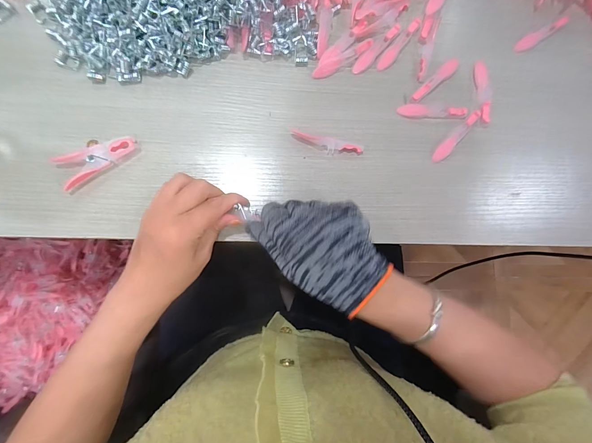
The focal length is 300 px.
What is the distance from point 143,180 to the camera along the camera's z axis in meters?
0.30

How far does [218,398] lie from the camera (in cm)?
24.1

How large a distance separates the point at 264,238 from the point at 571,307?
1422mm

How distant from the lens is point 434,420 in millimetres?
230

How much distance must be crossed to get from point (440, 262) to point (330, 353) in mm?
901

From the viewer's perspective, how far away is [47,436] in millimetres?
258

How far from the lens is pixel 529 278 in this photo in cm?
115.0

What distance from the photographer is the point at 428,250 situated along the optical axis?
43.79 inches

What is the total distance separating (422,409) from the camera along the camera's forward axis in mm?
240

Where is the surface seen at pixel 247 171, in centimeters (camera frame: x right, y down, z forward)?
(-5.2, -5.4, 31.5)

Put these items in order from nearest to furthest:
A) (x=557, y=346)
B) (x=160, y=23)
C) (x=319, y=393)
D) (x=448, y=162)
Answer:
(x=319, y=393) → (x=160, y=23) → (x=448, y=162) → (x=557, y=346)

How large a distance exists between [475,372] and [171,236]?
0.30 m

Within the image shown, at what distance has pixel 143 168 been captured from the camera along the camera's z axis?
1.006 feet

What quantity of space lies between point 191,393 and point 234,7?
14.49 inches

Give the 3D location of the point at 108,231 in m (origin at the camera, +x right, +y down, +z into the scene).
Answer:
(-0.189, 0.010, 0.300)

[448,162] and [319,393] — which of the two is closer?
[319,393]

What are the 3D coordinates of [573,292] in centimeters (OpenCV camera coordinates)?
(106.8, 27.1, 113.9)

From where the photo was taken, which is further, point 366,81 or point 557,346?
point 557,346

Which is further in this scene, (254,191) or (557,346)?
(557,346)

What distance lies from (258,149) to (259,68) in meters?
0.09

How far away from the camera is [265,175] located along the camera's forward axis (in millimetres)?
316

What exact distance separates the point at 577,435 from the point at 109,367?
14.65 inches

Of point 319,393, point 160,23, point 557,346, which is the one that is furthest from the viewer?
point 557,346
